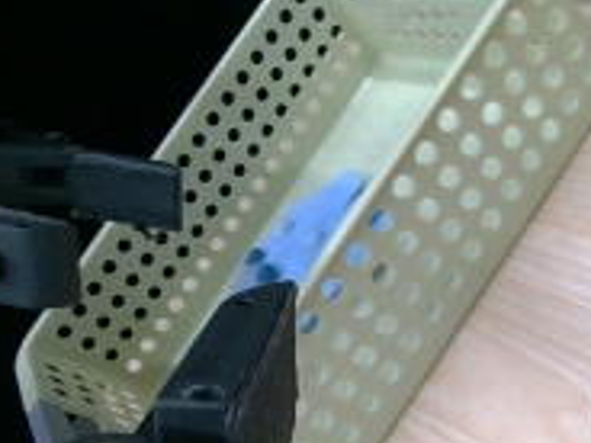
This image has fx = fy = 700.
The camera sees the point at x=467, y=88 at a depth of 26 cm.
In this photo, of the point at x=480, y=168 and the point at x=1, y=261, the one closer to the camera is the point at x=1, y=261.
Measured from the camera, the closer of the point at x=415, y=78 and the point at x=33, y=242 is the point at x=33, y=242.
